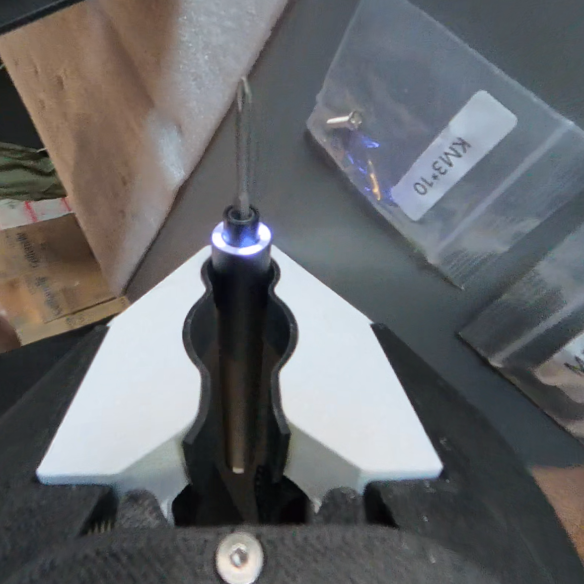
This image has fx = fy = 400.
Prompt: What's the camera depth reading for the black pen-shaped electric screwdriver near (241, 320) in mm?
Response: 125

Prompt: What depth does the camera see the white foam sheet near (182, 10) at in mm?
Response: 136

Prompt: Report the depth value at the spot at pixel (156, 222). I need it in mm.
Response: 207

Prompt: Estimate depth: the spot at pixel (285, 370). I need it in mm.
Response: 84

